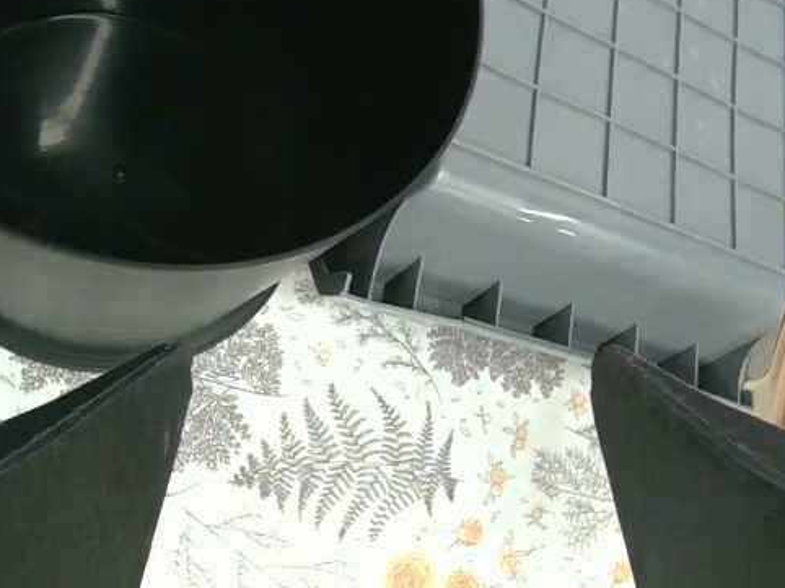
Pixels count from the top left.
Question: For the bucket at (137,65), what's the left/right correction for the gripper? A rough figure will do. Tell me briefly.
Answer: From here, 16 cm left.

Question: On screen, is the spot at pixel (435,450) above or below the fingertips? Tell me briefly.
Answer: In the picture, the spot at pixel (435,450) is below the fingertips.

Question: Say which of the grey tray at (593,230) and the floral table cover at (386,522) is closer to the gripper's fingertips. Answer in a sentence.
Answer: It's the grey tray.

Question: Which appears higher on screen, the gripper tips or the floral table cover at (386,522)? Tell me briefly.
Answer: The gripper tips are higher in the frame.

